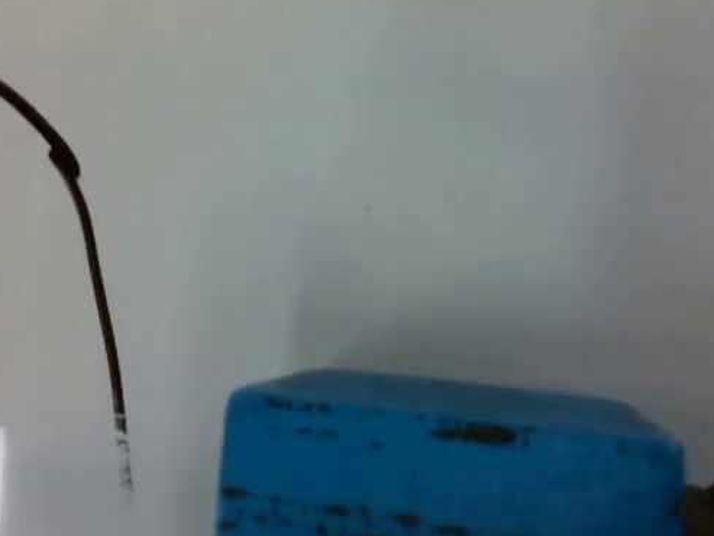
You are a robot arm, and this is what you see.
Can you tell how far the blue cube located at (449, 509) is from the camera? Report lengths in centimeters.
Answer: 9.8 centimeters
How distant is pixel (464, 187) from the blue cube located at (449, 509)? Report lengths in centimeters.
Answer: 6.6 centimeters
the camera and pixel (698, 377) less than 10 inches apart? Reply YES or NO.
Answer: YES
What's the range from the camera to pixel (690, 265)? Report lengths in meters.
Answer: 0.142 meters
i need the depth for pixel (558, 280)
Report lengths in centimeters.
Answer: 14.5 centimeters
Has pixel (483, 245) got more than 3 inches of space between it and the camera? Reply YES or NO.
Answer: YES
